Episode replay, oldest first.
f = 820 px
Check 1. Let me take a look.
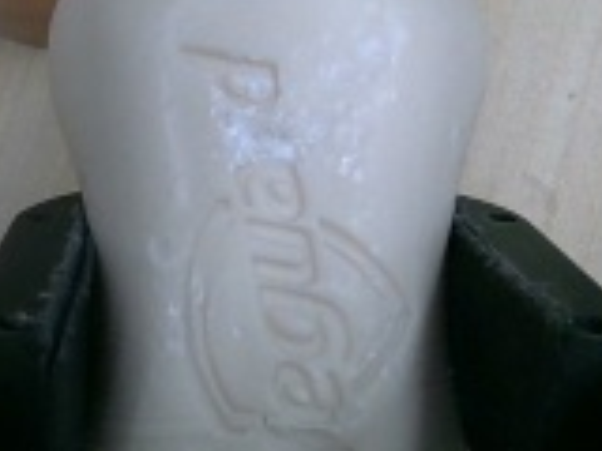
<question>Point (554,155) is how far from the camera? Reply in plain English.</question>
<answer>The camera is separated from point (554,155) by 160 millimetres.</answer>
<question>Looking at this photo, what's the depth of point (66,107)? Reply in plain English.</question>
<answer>From the lens, point (66,107) is about 83 millimetres away.</answer>
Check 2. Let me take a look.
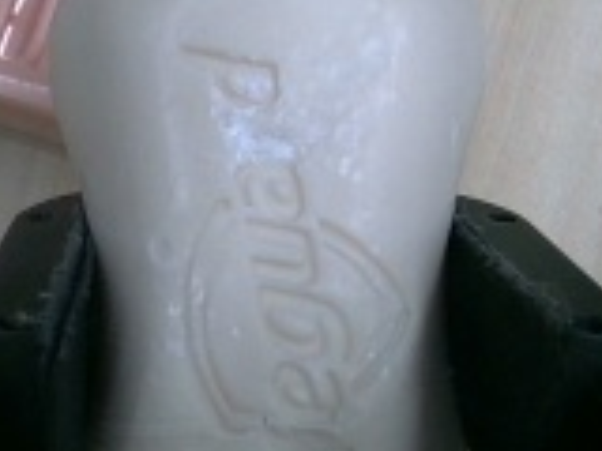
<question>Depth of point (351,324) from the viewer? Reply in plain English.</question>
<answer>As far as I can tell, point (351,324) is 75 millimetres from the camera.</answer>
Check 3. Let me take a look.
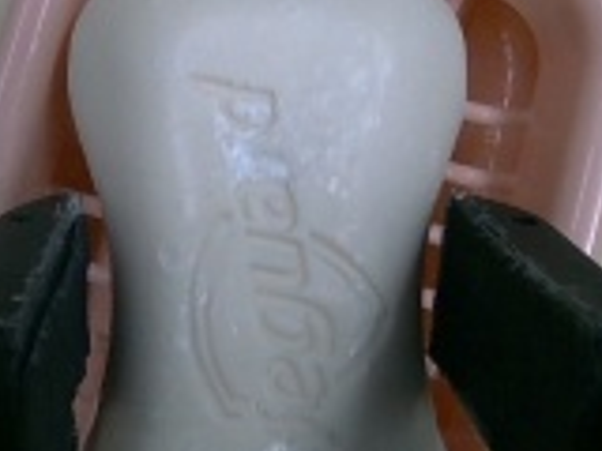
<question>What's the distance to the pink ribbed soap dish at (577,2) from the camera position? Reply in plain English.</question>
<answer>From where the picture was taken, the pink ribbed soap dish at (577,2) is about 114 millimetres away.</answer>
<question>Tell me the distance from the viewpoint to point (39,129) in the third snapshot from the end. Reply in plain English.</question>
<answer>Along the camera's viewing axis, point (39,129) in the third snapshot from the end is 148 millimetres out.</answer>
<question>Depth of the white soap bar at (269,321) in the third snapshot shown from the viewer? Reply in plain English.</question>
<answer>The camera sees the white soap bar at (269,321) in the third snapshot shown at a depth of 80 millimetres.</answer>
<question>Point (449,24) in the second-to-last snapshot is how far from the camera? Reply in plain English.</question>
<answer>Relative to the camera, point (449,24) in the second-to-last snapshot sits at a depth of 85 millimetres.</answer>
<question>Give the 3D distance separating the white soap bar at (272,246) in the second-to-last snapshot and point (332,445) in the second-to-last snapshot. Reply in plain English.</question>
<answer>In the real scene, the white soap bar at (272,246) in the second-to-last snapshot and point (332,445) in the second-to-last snapshot are separated by 18 millimetres, point to point.</answer>
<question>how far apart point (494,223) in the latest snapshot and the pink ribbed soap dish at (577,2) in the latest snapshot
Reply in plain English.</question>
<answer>The vector from point (494,223) in the latest snapshot to the pink ribbed soap dish at (577,2) in the latest snapshot has a length of 41 millimetres.</answer>
